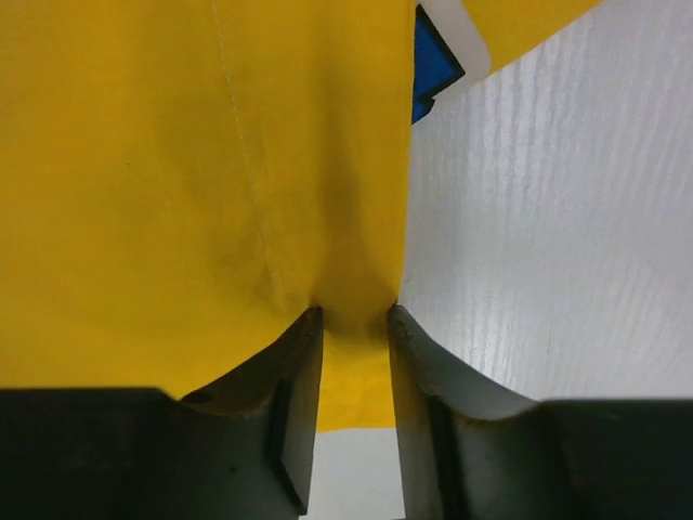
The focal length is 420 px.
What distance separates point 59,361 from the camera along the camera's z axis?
0.497 ft

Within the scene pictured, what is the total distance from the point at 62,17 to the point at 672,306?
0.202 m

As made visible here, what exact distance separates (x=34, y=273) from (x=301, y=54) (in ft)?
0.348

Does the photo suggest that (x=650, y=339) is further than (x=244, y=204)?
Yes

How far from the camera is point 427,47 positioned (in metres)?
0.094

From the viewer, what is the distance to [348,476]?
208 mm

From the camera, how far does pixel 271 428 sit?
0.061 m

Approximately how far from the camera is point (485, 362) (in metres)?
0.164

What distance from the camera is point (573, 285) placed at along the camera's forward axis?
0.143 meters

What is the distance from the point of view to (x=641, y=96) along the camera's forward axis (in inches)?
4.25

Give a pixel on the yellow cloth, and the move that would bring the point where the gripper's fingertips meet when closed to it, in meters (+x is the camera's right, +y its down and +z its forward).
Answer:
(185,184), offset (-0.047, -0.040, -0.034)

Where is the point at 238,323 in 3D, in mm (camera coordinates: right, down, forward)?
(-39, 21, 145)

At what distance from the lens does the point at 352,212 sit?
0.391 ft

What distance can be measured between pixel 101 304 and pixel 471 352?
0.431 feet

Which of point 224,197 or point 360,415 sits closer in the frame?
point 224,197

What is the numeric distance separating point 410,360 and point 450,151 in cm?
5.5

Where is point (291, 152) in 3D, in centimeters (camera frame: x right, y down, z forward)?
(-1.6, -2.9, 11.1)

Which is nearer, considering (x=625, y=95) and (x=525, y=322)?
(x=625, y=95)
